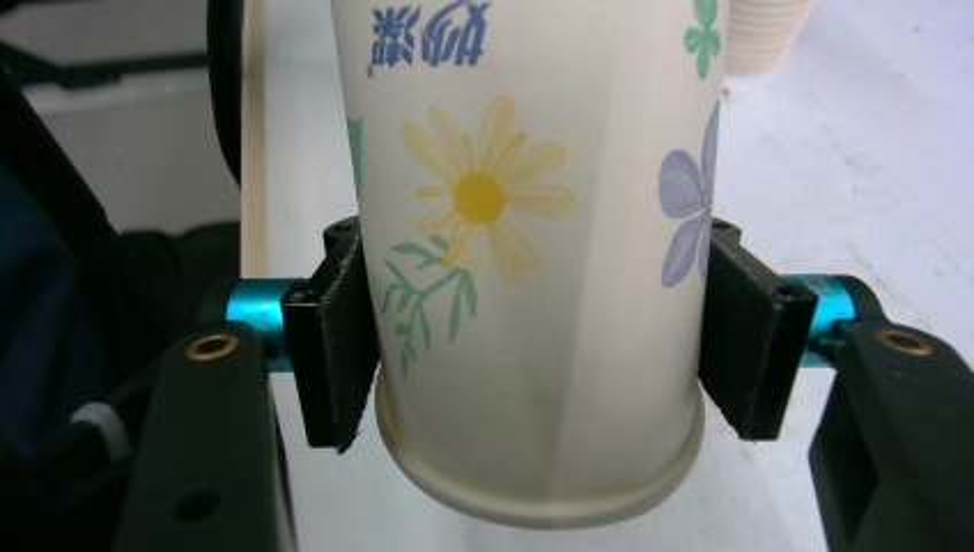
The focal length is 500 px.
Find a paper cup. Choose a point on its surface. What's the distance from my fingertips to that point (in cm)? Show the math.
Where the fingertips would meet: pixel (525, 304), depth ~ 11.2 cm
Paper cup: pixel (531, 104), depth ~ 6.6 cm
Ahead = object depth - fingertip depth = 6.6 - 11.2 = -4.6 cm
Right of the fingertips ~ -0.3 cm
Down from the fingertips ~ -2.9 cm
Distance = sqrt(ahead**2 + right**2 + down**2) = sqrt((-4.6)**2 + (-0.3)**2 + (-2.9)**2) = 5.4 cm
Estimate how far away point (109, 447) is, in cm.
6.4
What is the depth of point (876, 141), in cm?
26.5
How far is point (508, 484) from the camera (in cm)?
8.3
